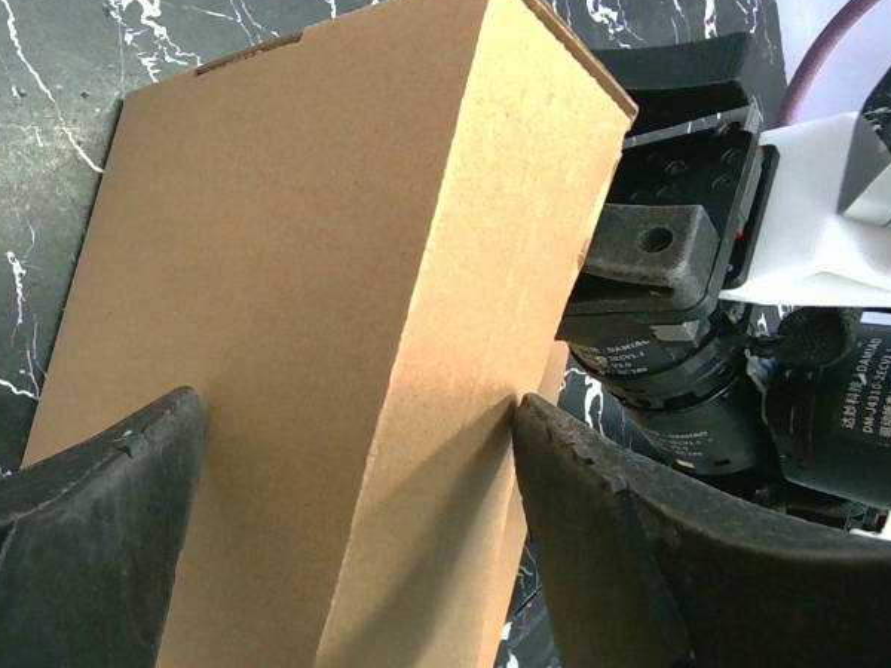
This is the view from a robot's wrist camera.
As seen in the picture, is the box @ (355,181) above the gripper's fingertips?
yes
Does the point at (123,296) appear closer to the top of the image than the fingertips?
yes
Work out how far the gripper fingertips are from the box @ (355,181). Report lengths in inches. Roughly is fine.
2in
